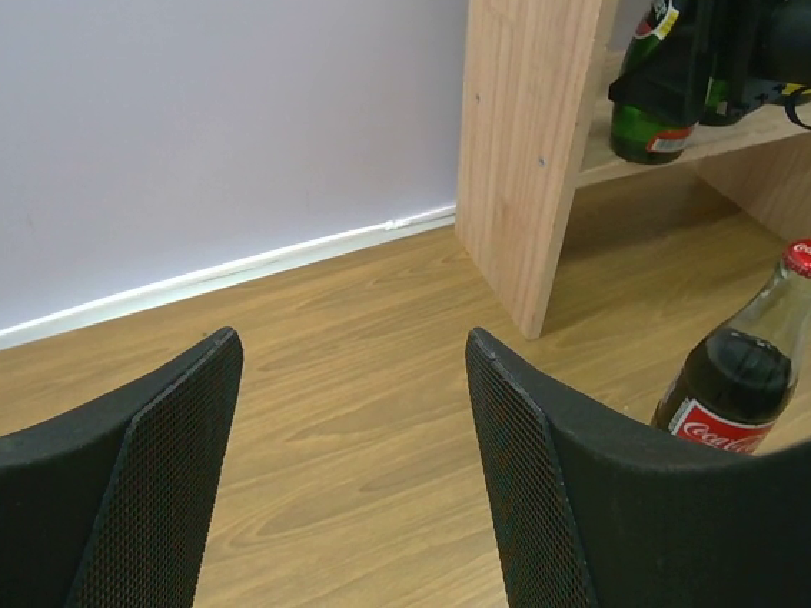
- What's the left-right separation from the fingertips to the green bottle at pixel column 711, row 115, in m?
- 0.249 metres to the right.
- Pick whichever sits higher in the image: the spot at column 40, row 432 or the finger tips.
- The finger tips.
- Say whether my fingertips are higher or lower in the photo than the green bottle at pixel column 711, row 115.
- Lower.
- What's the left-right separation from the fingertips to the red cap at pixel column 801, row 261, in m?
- 0.227 metres to the right.
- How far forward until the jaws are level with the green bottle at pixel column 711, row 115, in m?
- Approx. 0.260 metres.
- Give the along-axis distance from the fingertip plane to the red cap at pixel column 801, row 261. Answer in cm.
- Approx. 10.6 centimetres.
